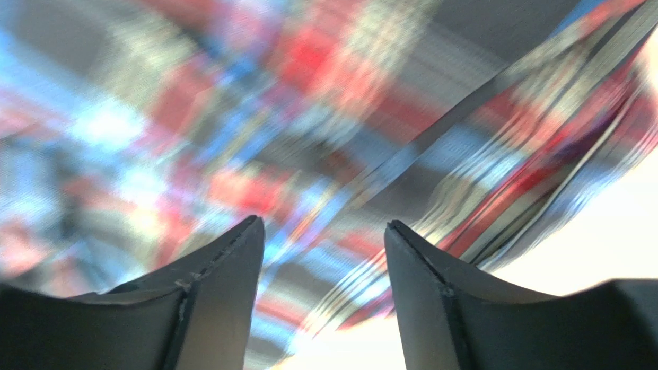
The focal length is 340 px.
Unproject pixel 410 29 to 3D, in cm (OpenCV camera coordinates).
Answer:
(3.4, -6.6, 14.5)

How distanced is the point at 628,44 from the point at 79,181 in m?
0.307

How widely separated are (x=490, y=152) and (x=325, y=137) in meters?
0.083

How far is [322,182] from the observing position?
0.197 m

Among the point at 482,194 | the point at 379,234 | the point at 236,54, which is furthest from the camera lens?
the point at 379,234

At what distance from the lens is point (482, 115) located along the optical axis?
16.1 cm

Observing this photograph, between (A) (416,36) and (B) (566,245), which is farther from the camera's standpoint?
(B) (566,245)

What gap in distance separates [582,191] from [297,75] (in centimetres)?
15.6

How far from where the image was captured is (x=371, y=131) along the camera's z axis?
17.4cm

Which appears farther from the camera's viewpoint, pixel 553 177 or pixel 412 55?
pixel 553 177

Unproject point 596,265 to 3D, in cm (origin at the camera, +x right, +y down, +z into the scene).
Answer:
(15.8, 4.8, 20.3)

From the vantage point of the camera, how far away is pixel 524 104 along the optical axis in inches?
6.10

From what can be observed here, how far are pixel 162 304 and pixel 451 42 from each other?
0.144 m

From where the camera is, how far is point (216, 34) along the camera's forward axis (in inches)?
6.16

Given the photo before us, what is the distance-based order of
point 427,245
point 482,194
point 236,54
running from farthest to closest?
point 482,194 → point 236,54 → point 427,245

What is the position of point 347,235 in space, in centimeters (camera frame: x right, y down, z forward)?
(1.1, 3.2, 21.8)

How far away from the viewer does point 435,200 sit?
192 millimetres

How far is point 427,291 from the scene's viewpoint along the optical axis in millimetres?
86

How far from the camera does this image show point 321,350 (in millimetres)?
306

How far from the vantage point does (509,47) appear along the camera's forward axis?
143 millimetres

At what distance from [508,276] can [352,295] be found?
10.6 cm

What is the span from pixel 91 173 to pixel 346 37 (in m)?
0.188

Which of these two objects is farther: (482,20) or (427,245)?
(482,20)
